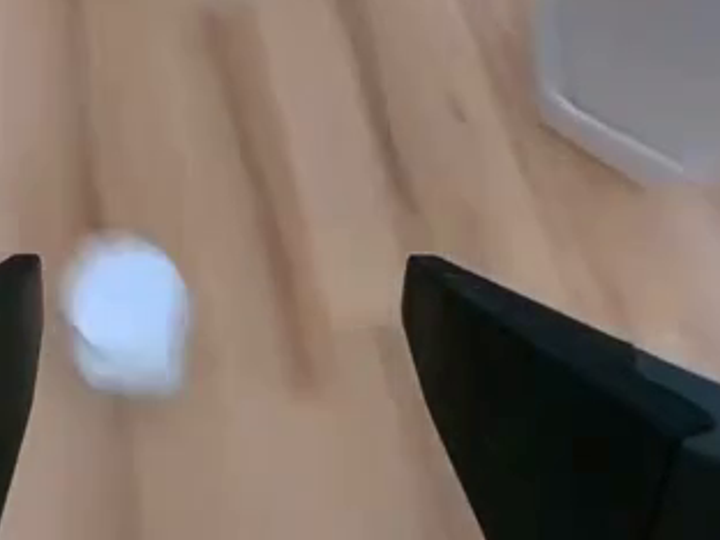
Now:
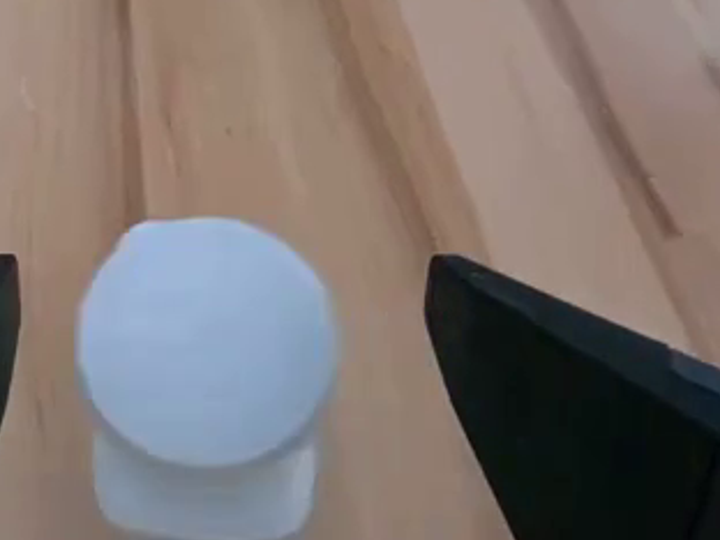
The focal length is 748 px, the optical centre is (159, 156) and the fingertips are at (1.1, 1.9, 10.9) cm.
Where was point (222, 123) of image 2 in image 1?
[147, 143]
